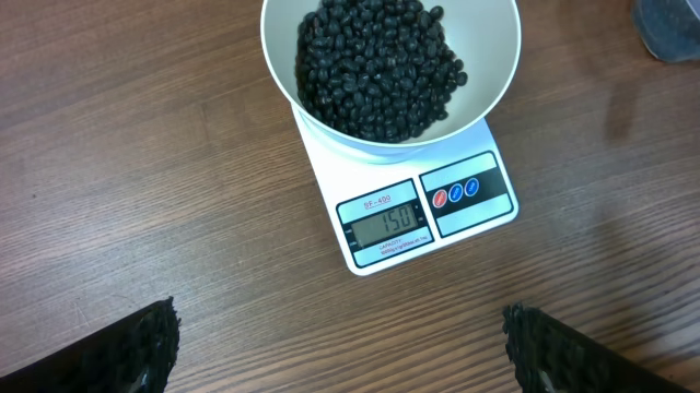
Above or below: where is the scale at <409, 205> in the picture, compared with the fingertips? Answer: above
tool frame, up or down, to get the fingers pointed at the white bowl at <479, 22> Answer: up
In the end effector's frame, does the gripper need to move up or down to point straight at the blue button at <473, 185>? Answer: down
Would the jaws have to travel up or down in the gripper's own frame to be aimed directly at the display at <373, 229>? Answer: down
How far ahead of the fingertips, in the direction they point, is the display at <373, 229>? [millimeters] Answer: ~176mm
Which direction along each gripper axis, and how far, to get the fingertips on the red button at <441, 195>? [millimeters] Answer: 75mm to the right, 56mm down, 193mm forward
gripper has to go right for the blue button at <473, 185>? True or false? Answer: true
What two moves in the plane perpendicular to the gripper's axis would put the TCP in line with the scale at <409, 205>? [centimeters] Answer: 4.8cm to the right, 6.2cm down
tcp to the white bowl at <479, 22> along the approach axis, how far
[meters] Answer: ~0.223m
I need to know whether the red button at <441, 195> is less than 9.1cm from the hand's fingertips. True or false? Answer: false
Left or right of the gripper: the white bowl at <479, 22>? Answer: right
